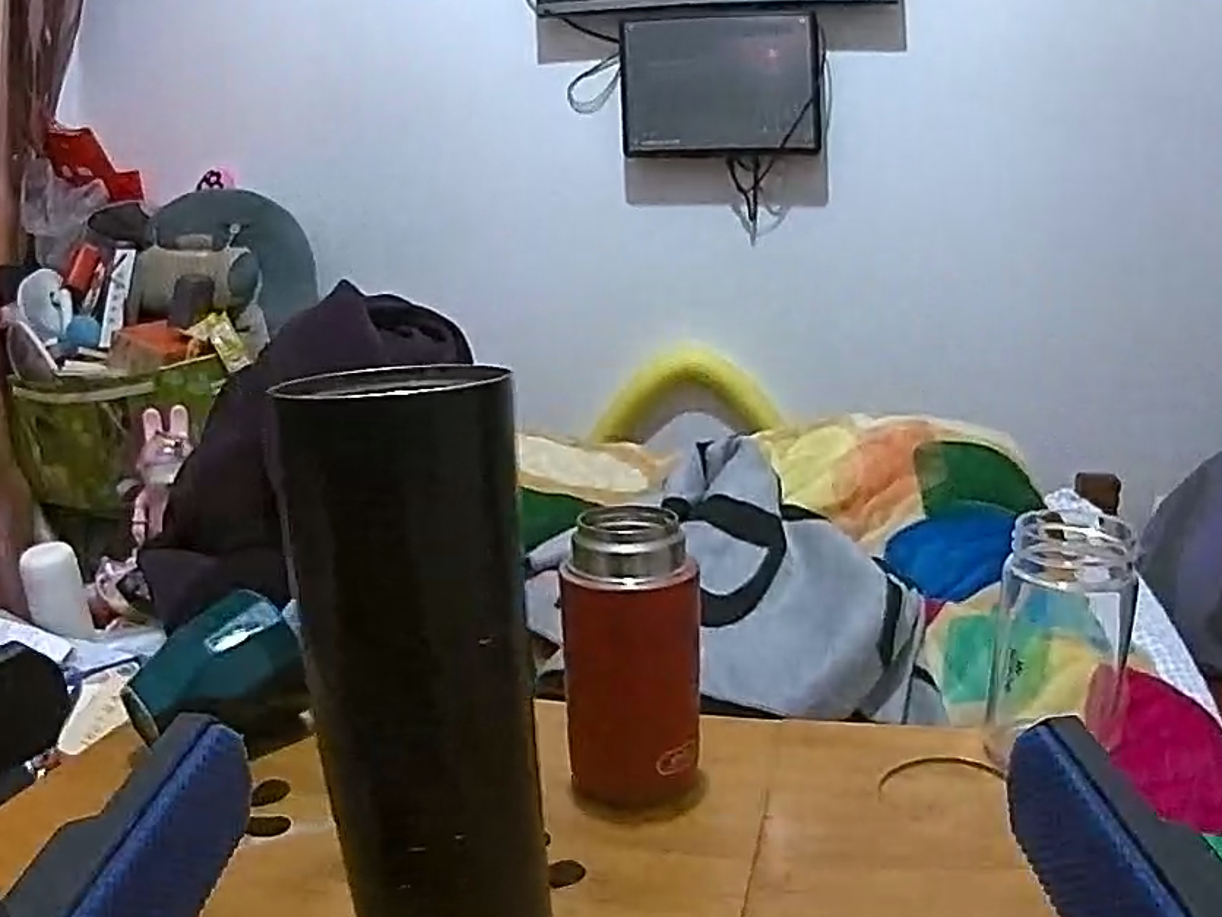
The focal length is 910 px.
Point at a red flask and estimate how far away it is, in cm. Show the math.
Position in the image: (636, 658)
Opposite edges: (563, 658), (700, 658)
Apparent size = 700 − 563 = 137 px
True size ≈ 5.9 cm
Distance from the camera = focal length × true size ÷ apparent size = 910 × 5.9 ÷ 137 = 39.2 cm
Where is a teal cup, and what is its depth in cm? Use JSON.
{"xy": [219, 658], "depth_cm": 41.7}
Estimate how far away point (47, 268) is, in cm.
187.4
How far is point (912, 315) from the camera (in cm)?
177.3
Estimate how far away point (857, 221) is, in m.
1.743
